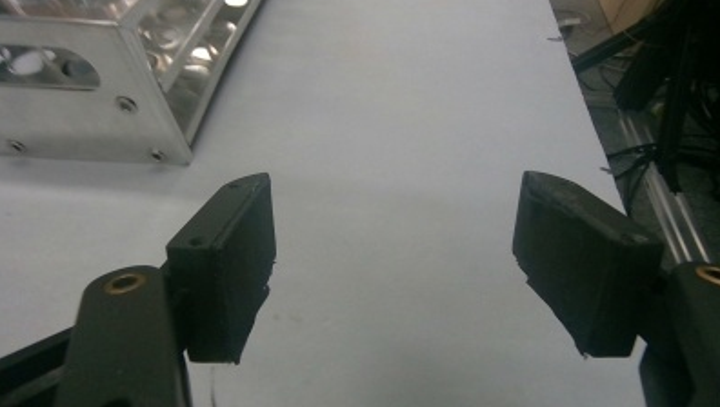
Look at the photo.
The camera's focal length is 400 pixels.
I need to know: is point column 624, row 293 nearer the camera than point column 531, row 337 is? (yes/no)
yes
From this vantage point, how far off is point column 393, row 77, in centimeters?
about 24.2 centimeters
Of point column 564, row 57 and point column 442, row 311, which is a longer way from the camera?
point column 564, row 57
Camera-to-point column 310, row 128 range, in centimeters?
about 21.3 centimeters
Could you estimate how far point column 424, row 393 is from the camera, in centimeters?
about 13.1 centimeters
